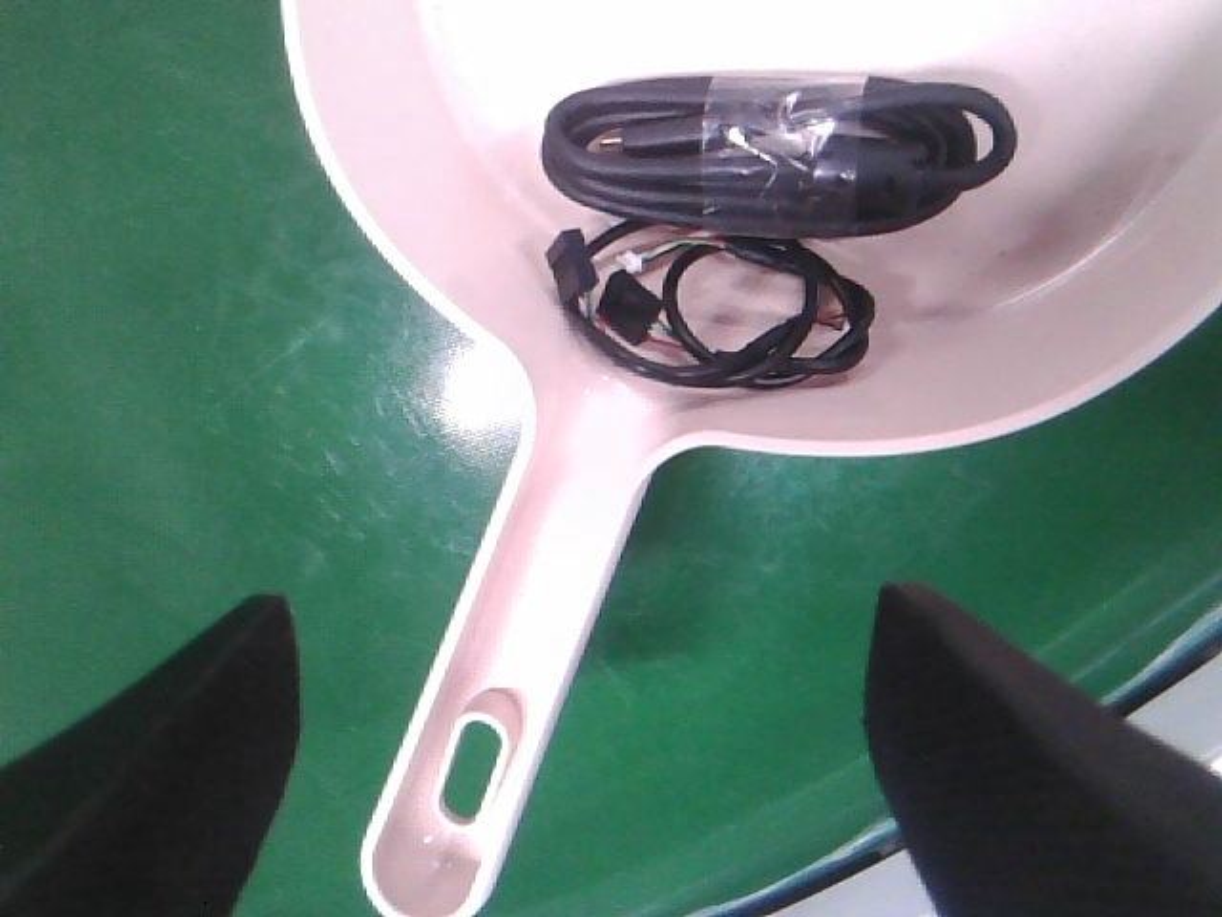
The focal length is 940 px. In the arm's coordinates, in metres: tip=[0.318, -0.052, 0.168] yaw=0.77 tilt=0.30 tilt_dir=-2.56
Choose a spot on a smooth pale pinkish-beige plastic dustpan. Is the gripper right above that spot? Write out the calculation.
Smooth pale pinkish-beige plastic dustpan: pixel (1070, 113)
Where the gripper would land: (691, 443)
Error right in the picture ≈ 0.073 m
Error up in the picture ≈ 0.066 m
Picture right, in the arm's axes = (cos(yaw), sin(yaw)) = (cos(0.77), sin(0.77)) = (0.718, 0.696)
Picture up, in the arm's axes = (-sin(yaw), cos(yaw)) = (-0.696, 0.718)
Move = error right × picture right + error up × picture up = 0.073 × (0.718, 0.696) + 0.066 × (-0.696, 0.718) = (0.006, 0.098) m
Goal = tip + move = (0.318, -0.052) + (0.006, 0.098) = (0.324, 0.046) m
Length of the move = √(0.006² + 0.098²) = 0.098 m
Lined up (within 0.02 m)? 0.098 ≥ 0.02, so no
